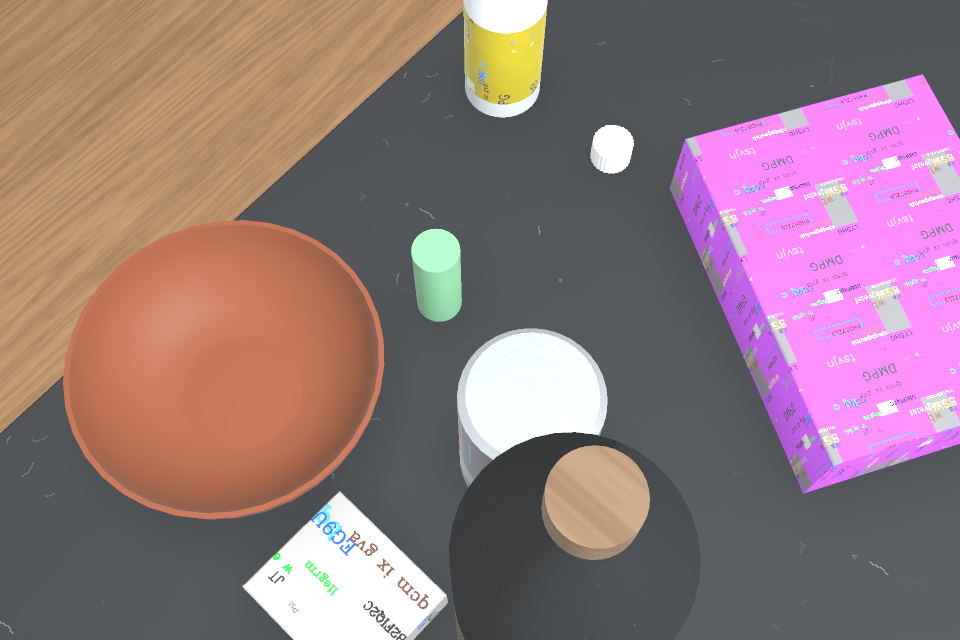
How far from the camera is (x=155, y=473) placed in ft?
2.021

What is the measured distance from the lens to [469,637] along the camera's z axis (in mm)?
415

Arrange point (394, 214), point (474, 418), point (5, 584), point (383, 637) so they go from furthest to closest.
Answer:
point (394, 214), point (5, 584), point (383, 637), point (474, 418)

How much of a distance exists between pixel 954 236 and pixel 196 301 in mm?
444

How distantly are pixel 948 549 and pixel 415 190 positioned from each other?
1.253ft

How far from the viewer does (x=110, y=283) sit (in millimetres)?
627

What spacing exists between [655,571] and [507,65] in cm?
40.9

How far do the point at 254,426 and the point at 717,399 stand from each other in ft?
0.895

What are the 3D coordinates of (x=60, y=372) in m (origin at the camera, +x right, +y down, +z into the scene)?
(-0.589, 0.074, 1.552)

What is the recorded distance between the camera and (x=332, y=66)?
1760 millimetres

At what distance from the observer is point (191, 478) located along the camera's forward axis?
24.52 inches

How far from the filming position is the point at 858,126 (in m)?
0.662

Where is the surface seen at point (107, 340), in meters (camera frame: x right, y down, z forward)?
(-0.214, 0.012, 0.636)

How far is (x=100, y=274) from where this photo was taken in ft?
5.292

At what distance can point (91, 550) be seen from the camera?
0.619 m

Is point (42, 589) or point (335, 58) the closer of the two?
point (42, 589)

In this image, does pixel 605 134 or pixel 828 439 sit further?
pixel 605 134
